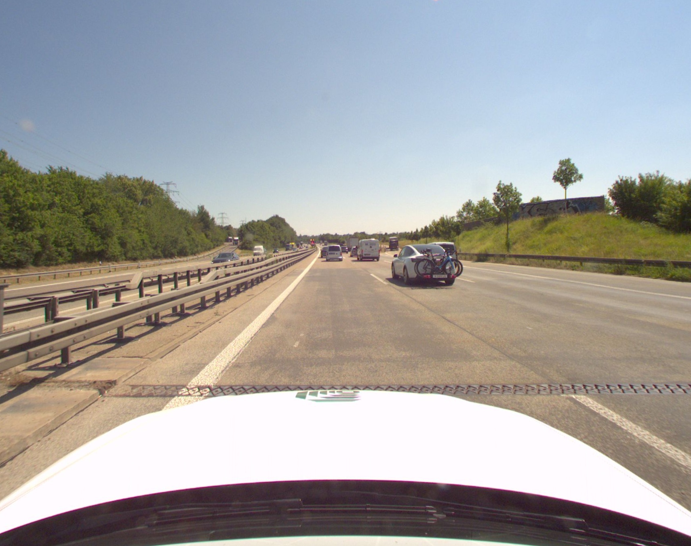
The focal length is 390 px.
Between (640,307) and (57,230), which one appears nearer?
(640,307)

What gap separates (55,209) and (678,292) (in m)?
52.8

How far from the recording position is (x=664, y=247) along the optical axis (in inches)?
1026

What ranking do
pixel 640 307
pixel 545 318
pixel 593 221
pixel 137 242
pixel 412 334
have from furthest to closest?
1. pixel 137 242
2. pixel 593 221
3. pixel 640 307
4. pixel 545 318
5. pixel 412 334

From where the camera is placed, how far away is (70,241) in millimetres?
42809

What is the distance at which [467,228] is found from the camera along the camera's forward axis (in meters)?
74.9

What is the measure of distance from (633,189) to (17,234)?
184 feet

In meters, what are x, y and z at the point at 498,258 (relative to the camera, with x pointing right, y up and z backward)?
(12.85, 1.36, -34.22)

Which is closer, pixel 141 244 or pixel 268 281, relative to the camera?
pixel 268 281

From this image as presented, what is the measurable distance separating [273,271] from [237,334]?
16.5m

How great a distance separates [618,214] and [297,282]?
113 ft

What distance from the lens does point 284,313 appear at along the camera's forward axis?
29.7 feet

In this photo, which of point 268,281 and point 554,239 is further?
point 554,239

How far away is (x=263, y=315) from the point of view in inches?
345

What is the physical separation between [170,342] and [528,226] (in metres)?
42.4

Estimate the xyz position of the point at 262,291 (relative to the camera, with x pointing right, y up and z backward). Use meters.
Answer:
(-3.06, -0.64, -14.02)

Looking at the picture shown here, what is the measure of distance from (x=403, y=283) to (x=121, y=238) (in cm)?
5552

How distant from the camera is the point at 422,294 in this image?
12429mm

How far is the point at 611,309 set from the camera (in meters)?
9.34

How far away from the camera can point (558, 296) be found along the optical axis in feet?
38.4

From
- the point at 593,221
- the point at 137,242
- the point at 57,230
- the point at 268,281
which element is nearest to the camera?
the point at 268,281

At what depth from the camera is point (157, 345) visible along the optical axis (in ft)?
19.2

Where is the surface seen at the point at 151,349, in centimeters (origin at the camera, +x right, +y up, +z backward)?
(-281, -108, -556)
